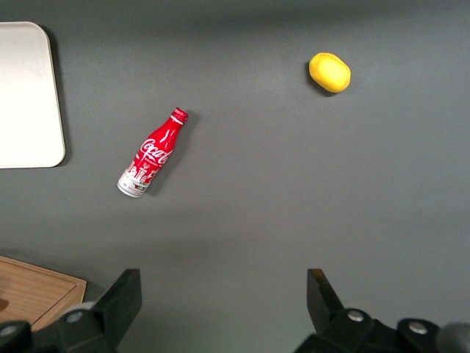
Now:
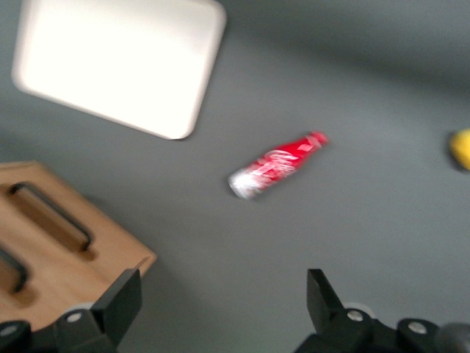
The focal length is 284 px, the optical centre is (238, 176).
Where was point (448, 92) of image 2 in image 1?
[283, 24]
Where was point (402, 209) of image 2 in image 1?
[291, 151]
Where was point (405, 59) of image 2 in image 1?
[229, 8]
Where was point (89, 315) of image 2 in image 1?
on the gripper
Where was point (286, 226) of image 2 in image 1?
[190, 208]
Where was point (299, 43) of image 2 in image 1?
[126, 31]
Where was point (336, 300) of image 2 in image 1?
on the gripper
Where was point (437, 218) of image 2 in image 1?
[326, 146]
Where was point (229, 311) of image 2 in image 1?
[175, 307]
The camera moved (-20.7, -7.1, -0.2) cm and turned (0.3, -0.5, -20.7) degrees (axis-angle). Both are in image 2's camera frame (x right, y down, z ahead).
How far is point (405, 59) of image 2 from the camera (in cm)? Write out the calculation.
In image 1: (229, 8)
Lens distortion: small
Without the rotation = (229, 8) rotated by (-0.3, 0.5, 20.7) degrees = (291, 18)
Parallax in x = 291 − 405 = -114 px
Pixels from centre = 291 − 238 = 53 px
Depth = (focal length × move right − pixels from centre × move ahead) / parallax = (284 × (-20.7) − 53 × (-0.2)) / (-114) = (-5878.8 − (-10.6)) / (-114) = -5868.2 / (-114) = 51.5 cm
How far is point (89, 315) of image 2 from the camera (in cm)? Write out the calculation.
In image 1: it moves with the camera, so can't triangulate
Estimated depth ≈ 10.0 cm
